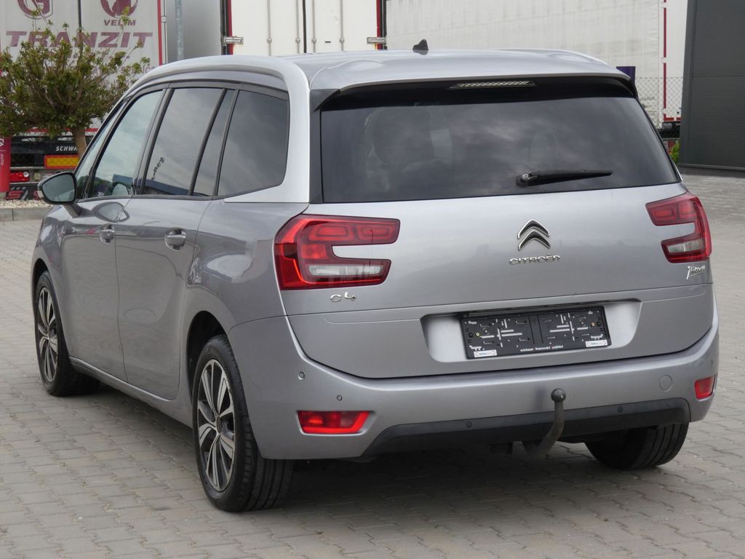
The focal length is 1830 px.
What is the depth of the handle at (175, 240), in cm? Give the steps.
Edges: (164, 239), (186, 239)
Physical size: about 8.1 cm
Size in pixels = 186 - 164 = 22 px
Depth = focal length * physical size / size in pixels = 1830 * 8.1 / 22 = 673.8 cm
